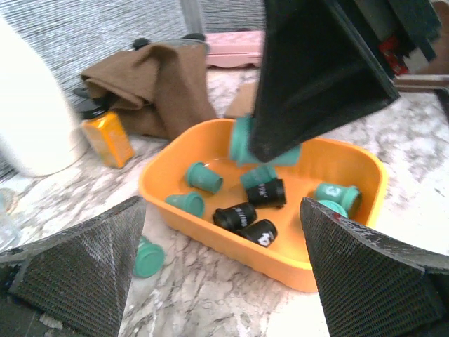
Give the 3D coordinates of the small amber bottle relative to the camera origin, in cm, with the axis convention x right, y down, z forward. [-17.6, -6.2, 39.3]
